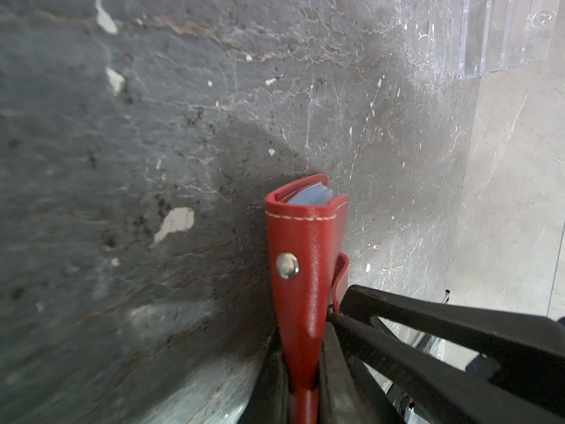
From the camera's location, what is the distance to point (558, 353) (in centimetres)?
7.6

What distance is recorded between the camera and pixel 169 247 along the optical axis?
8.2 centimetres

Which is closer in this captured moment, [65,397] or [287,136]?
[65,397]

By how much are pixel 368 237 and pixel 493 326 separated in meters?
0.104

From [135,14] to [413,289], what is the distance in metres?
0.361

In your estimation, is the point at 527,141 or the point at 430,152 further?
the point at 527,141

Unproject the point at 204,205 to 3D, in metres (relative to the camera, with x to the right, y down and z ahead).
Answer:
(-0.026, -0.002, 0.087)

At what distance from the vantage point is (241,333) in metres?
0.109

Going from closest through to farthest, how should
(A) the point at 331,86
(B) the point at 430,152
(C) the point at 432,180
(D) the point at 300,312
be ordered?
(D) the point at 300,312 < (A) the point at 331,86 < (B) the point at 430,152 < (C) the point at 432,180

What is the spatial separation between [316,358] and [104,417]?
6.2 centimetres

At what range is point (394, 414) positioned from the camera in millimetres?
93

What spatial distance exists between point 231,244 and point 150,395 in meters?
0.050

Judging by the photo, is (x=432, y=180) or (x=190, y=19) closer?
(x=190, y=19)

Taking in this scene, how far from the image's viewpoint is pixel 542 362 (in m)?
0.078

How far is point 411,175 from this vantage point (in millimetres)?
243

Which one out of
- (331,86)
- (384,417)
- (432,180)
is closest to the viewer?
(384,417)

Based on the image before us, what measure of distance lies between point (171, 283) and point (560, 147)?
28.11 inches

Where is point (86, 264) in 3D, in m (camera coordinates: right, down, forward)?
(-0.049, 0.012, 0.068)

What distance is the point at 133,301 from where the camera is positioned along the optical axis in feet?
0.253

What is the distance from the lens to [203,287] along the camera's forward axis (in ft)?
0.302

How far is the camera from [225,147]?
89 mm

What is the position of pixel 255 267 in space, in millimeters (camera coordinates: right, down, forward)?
(-11, 22, 108)

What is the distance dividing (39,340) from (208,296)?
0.138 feet
